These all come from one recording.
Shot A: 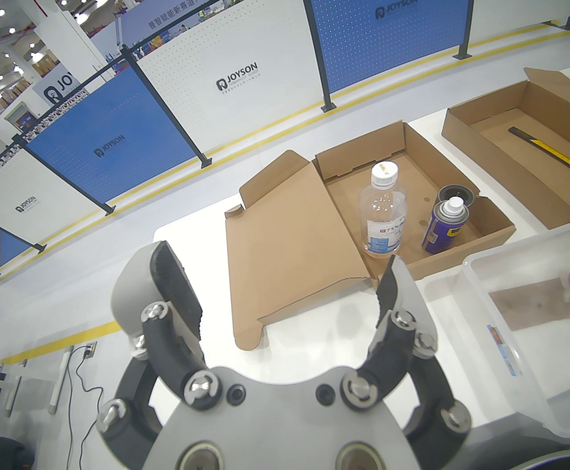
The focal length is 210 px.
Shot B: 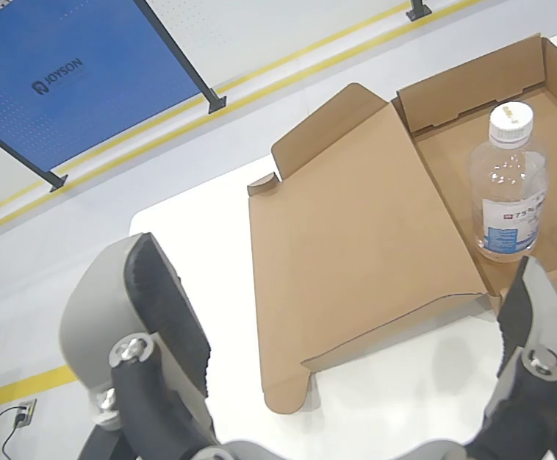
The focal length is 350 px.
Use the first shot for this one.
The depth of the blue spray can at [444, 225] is 0.3 metres.
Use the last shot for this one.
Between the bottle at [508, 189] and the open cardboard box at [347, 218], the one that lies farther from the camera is the open cardboard box.
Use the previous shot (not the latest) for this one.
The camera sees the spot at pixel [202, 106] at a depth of 2.0 metres.
